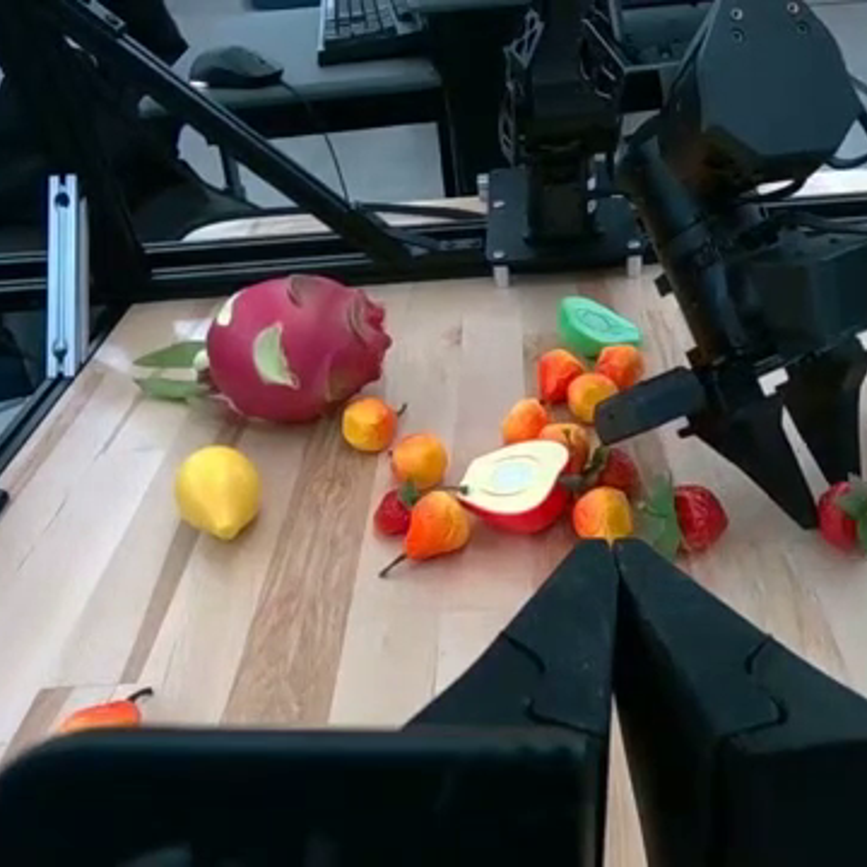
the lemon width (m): 0.042
